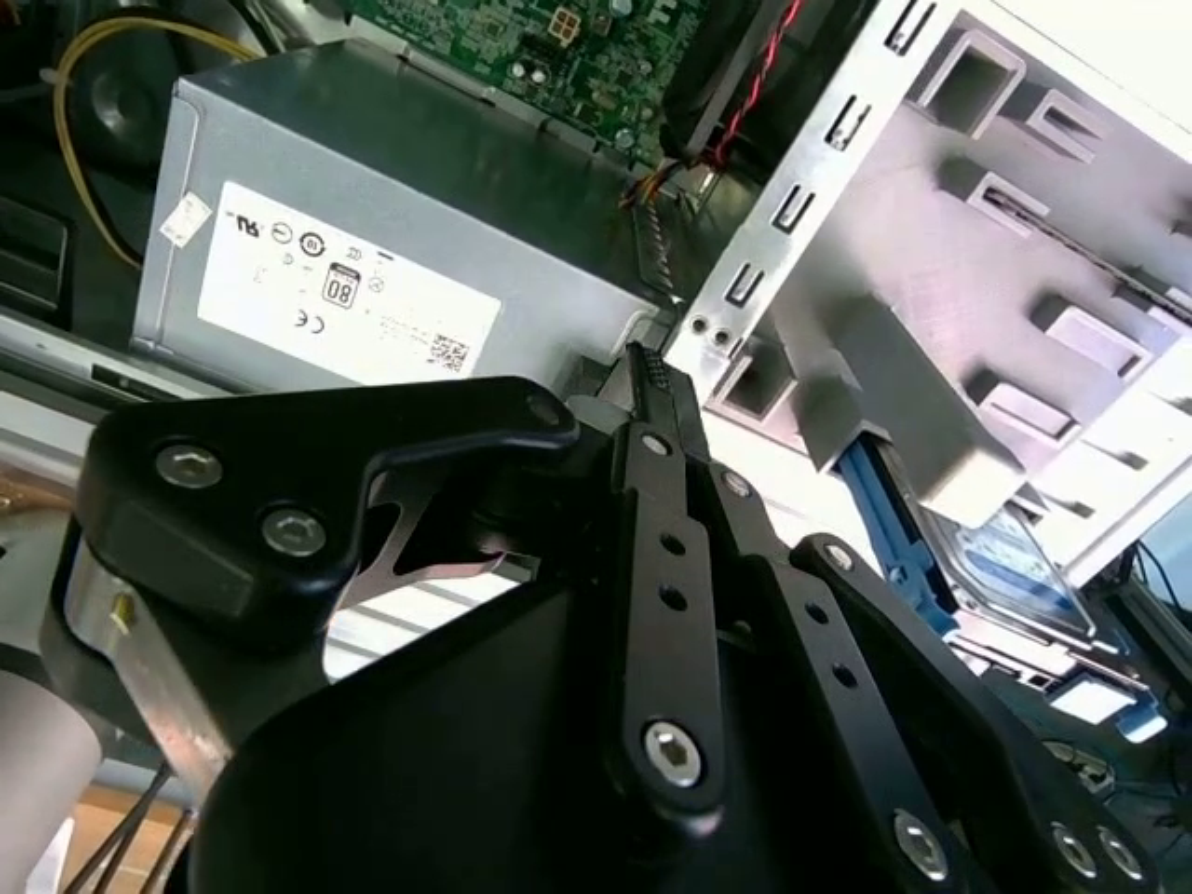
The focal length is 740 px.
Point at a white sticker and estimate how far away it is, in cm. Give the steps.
Location: (300, 287)
Edge pixels: (211, 248), (476, 363)
Size in the image = √((476 − 211)² + (363 − 248)²) = 289 px
Actual size ≈ 7.7 cm
Depth = focal length × actual size ÷ size in the image = 740 × 7.7 ÷ 289 = 19.7 cm
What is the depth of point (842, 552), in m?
0.123
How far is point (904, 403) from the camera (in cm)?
29.7
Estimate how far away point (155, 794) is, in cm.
48.2
